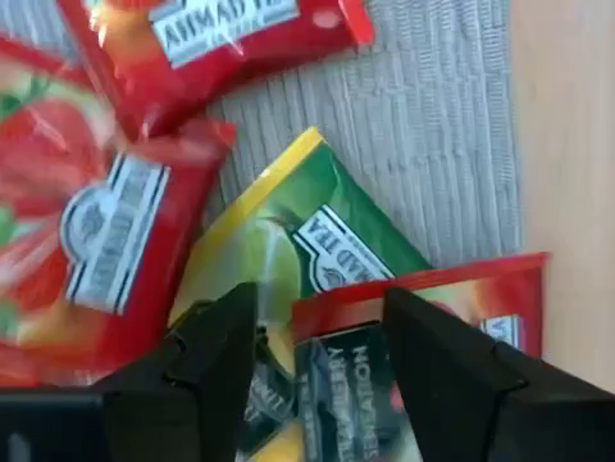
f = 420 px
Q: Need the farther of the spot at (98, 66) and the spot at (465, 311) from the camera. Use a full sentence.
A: From the camera's viewpoint, the farther of the spot at (98, 66) and the spot at (465, 311) is the spot at (465, 311).
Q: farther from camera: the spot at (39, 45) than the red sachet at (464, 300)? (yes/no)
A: no
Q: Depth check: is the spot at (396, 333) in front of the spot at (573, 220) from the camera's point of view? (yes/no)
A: yes
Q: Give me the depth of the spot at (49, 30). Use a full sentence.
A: The camera sees the spot at (49, 30) at a depth of 8.5 cm.
